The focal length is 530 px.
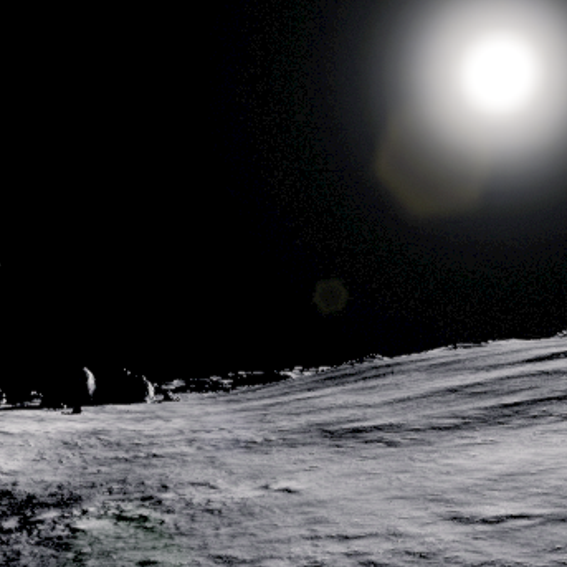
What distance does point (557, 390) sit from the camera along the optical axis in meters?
30.0

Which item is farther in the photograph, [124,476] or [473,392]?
[473,392]

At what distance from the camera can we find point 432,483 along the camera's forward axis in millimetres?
14437

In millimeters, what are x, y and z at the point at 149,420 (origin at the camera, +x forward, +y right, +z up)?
(58909, -15294, -16228)

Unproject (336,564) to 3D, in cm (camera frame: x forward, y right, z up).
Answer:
(924, 100, -533)

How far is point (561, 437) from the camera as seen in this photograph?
18.1 meters

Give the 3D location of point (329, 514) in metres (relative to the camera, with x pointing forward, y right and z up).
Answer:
(12.90, 1.20, -6.06)

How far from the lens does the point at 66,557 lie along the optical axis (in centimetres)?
1330

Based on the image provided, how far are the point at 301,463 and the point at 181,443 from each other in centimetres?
1408

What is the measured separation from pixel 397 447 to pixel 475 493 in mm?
9521

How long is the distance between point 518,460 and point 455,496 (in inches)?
166

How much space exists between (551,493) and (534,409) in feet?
51.9

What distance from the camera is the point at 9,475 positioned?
28.3 m

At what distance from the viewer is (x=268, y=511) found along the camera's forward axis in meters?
14.4

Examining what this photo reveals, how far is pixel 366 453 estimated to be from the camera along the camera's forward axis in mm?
21406

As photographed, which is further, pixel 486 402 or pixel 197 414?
pixel 197 414

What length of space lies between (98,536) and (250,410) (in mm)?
43912

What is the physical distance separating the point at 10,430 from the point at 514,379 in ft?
147

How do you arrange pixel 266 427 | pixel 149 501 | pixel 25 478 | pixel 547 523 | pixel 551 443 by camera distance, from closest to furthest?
pixel 547 523 < pixel 551 443 < pixel 149 501 < pixel 25 478 < pixel 266 427

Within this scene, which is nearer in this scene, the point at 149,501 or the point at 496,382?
the point at 149,501

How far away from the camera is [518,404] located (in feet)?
92.6

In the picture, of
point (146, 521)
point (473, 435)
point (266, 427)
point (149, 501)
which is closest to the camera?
point (146, 521)

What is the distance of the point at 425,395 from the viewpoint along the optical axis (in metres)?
39.7
